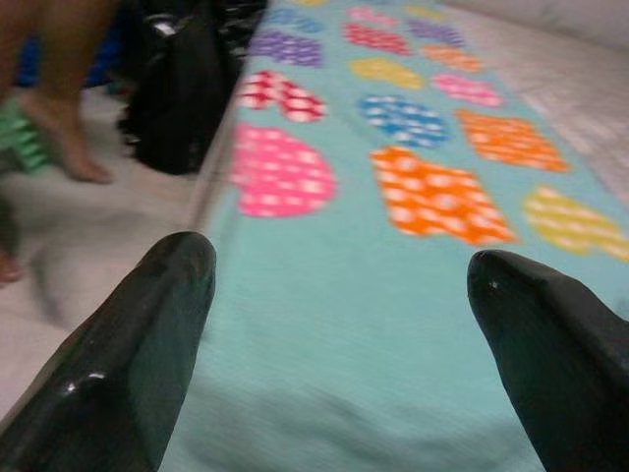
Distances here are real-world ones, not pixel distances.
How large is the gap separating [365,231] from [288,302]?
0.106 m

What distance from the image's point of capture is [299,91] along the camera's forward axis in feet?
1.718

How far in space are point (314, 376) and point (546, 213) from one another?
0.338m

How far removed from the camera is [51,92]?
32.17 inches

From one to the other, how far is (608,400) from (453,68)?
0.816 meters

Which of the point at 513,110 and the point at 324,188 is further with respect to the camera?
the point at 513,110

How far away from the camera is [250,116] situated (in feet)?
1.438

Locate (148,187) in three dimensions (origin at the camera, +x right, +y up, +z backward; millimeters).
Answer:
(-400, 111, -935)

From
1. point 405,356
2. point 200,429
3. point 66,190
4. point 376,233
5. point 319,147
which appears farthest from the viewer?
point 66,190

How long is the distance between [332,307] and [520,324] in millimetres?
201

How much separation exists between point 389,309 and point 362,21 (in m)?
0.770

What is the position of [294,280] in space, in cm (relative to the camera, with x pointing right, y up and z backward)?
(-1.7, -3.3, -28.5)

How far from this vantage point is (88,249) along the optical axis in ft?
2.640

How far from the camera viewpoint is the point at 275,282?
0.280 metres

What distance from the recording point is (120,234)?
0.836m

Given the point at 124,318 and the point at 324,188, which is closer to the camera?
the point at 124,318

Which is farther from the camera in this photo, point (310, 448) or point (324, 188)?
point (324, 188)

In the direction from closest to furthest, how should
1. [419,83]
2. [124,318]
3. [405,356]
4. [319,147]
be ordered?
[124,318] < [405,356] < [319,147] < [419,83]

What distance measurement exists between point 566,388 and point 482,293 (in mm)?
32

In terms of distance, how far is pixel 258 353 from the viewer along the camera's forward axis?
0.237m

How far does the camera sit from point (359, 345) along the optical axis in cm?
25.6

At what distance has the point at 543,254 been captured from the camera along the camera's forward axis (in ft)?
1.228

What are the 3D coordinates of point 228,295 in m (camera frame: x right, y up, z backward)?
(-0.059, -0.040, -0.262)
